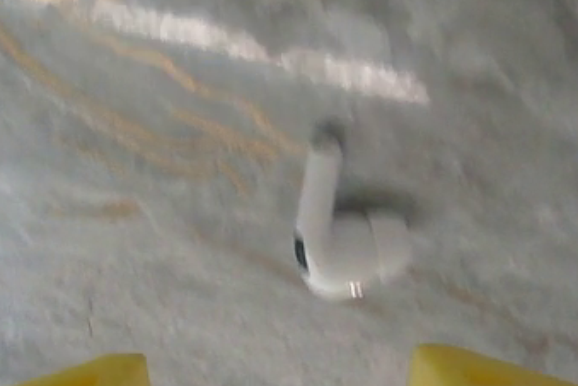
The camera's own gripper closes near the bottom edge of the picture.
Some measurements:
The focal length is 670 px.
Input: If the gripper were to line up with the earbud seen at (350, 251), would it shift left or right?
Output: right
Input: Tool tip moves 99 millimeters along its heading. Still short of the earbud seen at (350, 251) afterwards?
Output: no
